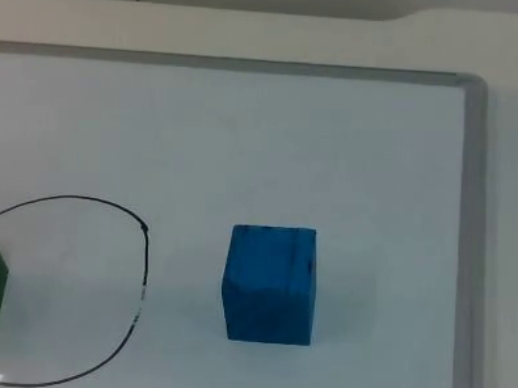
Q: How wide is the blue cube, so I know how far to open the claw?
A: 5.0 cm
